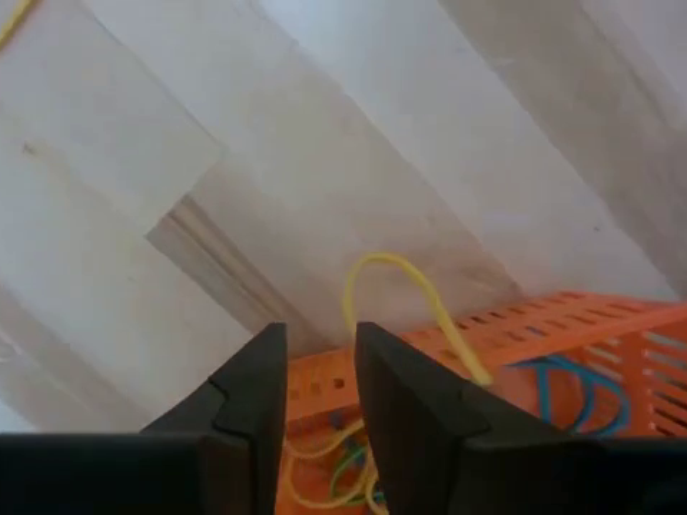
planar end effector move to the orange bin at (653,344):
4.4 in right, then 0.9 in down
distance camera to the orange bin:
6.0 in
